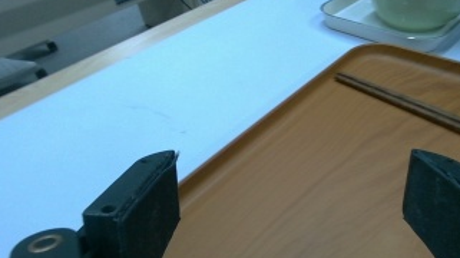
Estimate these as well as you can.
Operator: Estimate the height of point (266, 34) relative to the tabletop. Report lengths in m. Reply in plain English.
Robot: Measured up from the tabletop, point (266, 34) is at 0.000 meters.
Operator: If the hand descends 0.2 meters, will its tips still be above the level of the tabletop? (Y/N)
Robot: N
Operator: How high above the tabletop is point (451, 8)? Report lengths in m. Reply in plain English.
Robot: Measured up from the tabletop, point (451, 8) is at 0.033 meters.
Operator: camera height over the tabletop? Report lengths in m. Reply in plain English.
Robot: The camera is 0.170 meters above the tabletop.
